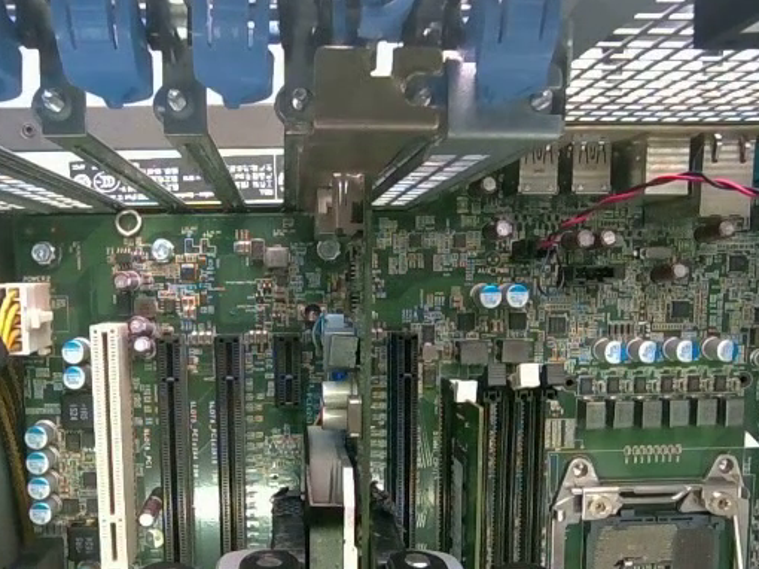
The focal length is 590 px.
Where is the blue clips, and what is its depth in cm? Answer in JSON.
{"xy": [225, 40], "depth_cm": 8.3}
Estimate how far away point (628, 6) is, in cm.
9.4
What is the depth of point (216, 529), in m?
0.214
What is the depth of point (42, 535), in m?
0.209
